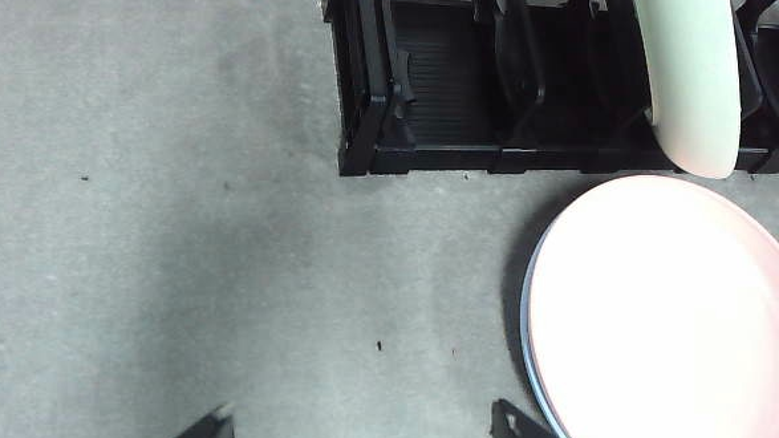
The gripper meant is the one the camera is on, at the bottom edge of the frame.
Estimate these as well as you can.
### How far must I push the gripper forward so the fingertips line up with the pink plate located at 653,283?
24.4cm

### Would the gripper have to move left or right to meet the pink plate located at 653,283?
right

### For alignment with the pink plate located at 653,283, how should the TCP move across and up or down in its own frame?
right: 17.8cm, down: 6.4cm

